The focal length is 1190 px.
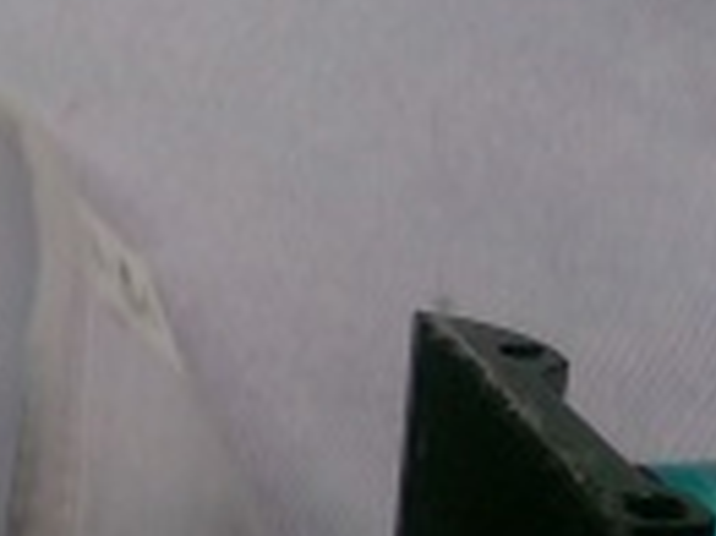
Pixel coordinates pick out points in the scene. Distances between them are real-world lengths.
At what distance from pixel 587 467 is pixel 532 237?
0.239ft

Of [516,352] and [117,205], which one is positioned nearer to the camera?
[516,352]

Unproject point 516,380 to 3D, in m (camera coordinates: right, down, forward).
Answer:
(0.011, 0.008, 0.089)

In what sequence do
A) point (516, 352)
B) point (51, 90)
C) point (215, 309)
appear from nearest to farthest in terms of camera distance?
point (516, 352) → point (215, 309) → point (51, 90)

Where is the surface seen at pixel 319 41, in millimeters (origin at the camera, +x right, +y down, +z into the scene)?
(-6, -32, 177)

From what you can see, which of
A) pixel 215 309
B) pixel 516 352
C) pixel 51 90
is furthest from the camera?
pixel 51 90

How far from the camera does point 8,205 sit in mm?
162

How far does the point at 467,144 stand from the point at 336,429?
47mm

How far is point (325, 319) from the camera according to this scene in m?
0.146

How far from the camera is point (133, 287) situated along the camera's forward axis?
150 mm

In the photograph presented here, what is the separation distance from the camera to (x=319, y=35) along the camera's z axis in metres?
0.177

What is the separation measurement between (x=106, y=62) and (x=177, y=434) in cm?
7.0

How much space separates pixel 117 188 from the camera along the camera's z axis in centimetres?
16.3

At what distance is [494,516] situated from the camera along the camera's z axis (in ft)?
0.278

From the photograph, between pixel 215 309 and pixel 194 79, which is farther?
pixel 194 79

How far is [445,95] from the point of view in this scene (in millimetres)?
170

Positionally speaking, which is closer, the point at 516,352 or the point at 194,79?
the point at 516,352

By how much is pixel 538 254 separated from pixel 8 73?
0.271ft

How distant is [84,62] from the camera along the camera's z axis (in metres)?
0.176

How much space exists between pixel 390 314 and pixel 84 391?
3.8cm

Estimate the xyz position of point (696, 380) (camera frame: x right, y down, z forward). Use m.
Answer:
(0.033, 0.012, 0.132)

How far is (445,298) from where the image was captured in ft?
0.479
